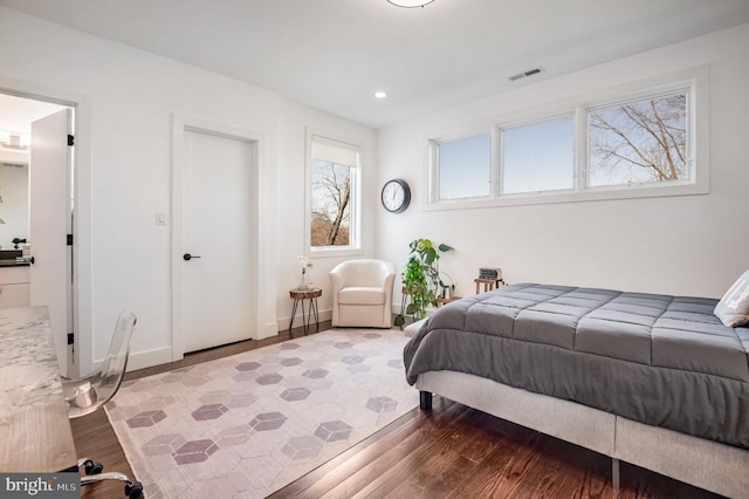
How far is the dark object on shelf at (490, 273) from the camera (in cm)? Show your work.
Edge pixels: (478, 273), (502, 274)
Physical span ≈ 26.7 cm
Apparent span = √((502 - 478)² + (274 - 273)²) = 24 px
Focal length ≈ 350 px
Depth = focal length · physical span / apparent span = 350 · 26.7 / 24 = 389.4 cm
